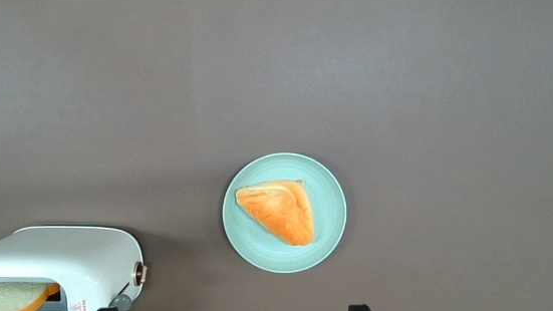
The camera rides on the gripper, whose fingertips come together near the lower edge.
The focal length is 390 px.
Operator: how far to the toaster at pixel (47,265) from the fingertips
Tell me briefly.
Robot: roughly 448mm
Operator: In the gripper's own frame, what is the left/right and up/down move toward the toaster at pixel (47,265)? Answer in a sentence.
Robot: You'd move 274mm left and 115mm down.
